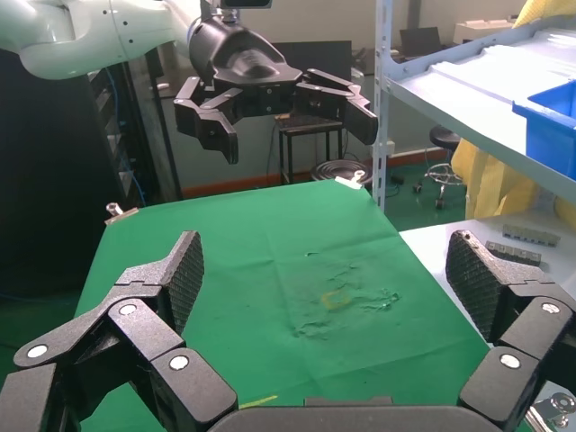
I'd like to know which is nearer the camera: the spot at 207,160 or the spot at 315,374.

The spot at 315,374.

Give me the range from the camera to the spot at 309,19. Give it in millimeters. Roughly is fine.

~2326 millimeters.

Work out how far the spot at 384,122 is from the spot at 315,374. Give it in millimeters. Roughly is fine.

~499 millimeters.

How do the spot at 262,256 and the spot at 133,292 compare, which is closer to the camera?

The spot at 133,292.

Where along the depth axis is the spot at 384,122, counting from the camera? Give it in millimeters. Roughly is fine.

~772 millimeters.

